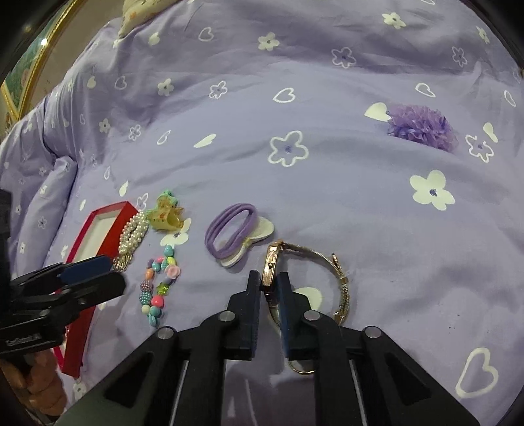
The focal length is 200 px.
(1) A vertical line starts at the photo's centre and slides sideways. To cross the red box at (99, 237) before reaching a side edge, which way should it slide, right or left?
Solution: Left.
(2) A horizontal line sweeps up the photo from the bottom edge. Which of the purple fabric flower at (415, 123) or the purple scrunchie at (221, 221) does it touch first?
Solution: The purple scrunchie.
(3) After turning the image a quarter turn clockwise, would the purple scrunchie sit below or above the purple fabric flower at (415, 123)?
Solution: Above.
(4) Moving from the purple fabric flower at (415, 123) to the purple scrunchie, does the horizontal pixel coordinate increase?
Solution: No.
(5) In standard image coordinates, where y grows downward, which of the purple fabric flower at (415, 123) or the purple scrunchie has the smaller y value?
Solution: The purple fabric flower.
(6) Compared with the spot now at the image centre, does the red box at (99, 237) slip out of the picture earlier or later when the camera turns right?
Solution: Earlier.
